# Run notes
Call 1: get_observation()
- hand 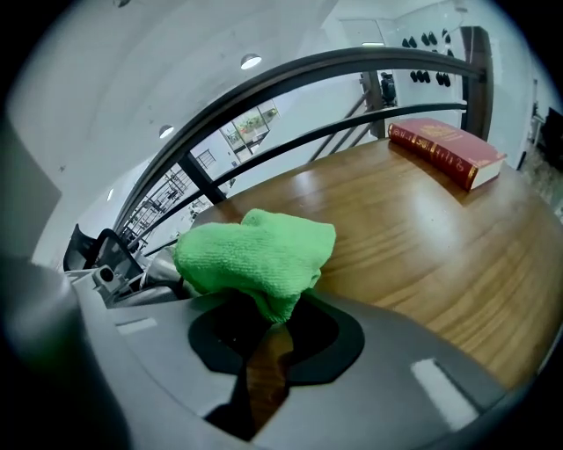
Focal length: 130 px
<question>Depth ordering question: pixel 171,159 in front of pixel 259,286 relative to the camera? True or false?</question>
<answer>false</answer>
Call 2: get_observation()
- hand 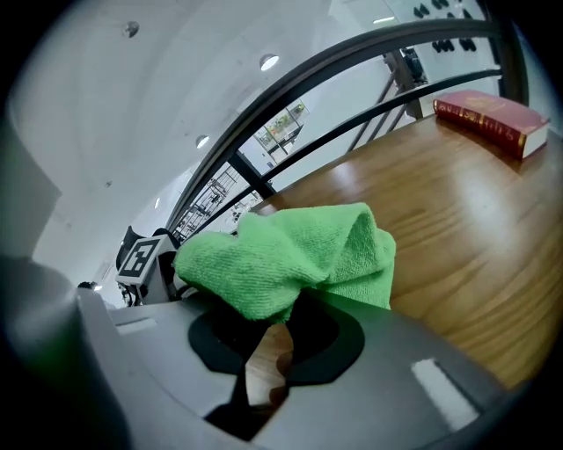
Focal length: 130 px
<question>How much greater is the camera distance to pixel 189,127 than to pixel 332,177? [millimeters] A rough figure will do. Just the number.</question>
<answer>2903</answer>
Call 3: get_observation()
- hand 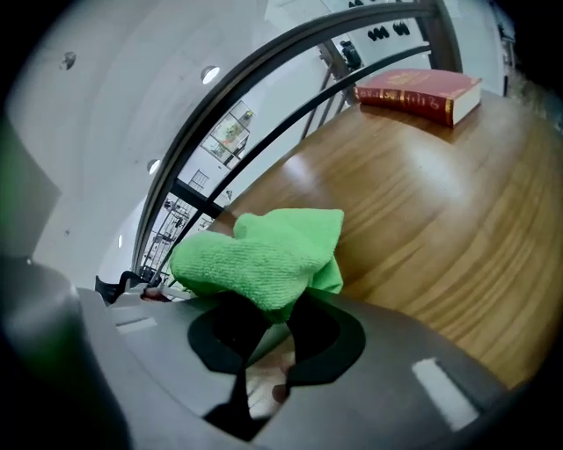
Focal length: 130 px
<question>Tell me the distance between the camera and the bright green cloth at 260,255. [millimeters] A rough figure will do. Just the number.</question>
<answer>73</answer>
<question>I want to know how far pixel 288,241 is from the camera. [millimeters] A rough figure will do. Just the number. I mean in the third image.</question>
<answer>82</answer>
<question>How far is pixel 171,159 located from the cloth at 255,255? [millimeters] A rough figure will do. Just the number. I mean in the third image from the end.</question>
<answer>566</answer>
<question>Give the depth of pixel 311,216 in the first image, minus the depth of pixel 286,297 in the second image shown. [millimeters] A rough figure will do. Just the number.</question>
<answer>159</answer>
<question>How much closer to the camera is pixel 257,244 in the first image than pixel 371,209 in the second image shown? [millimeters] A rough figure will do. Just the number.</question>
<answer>113</answer>
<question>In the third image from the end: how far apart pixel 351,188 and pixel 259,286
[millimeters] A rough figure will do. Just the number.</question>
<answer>237</answer>
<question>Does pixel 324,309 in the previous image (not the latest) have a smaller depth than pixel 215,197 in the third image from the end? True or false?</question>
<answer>true</answer>
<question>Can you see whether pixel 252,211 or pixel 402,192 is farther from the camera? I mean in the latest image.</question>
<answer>pixel 252,211</answer>
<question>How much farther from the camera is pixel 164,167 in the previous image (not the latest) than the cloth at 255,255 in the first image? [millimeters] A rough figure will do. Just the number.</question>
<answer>3326</answer>
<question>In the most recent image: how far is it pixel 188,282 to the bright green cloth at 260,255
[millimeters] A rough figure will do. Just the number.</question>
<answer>50</answer>
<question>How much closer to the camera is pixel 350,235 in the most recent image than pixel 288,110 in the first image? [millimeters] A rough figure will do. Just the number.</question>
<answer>1254</answer>
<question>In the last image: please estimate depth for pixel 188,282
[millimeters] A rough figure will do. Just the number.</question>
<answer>68</answer>
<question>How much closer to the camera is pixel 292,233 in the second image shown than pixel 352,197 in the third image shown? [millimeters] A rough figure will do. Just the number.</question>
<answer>80</answer>
